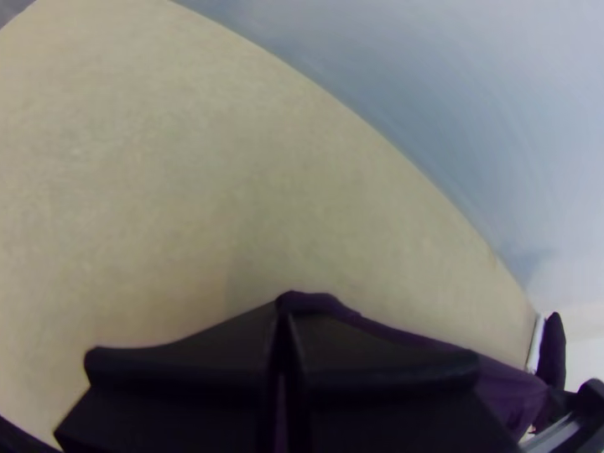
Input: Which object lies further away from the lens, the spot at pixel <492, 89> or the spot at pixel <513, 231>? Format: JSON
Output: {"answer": "spot at pixel <513, 231>"}
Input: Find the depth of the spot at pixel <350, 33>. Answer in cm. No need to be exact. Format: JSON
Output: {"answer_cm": 29}
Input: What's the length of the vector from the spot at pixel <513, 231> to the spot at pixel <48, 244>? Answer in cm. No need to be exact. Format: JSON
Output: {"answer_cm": 70}
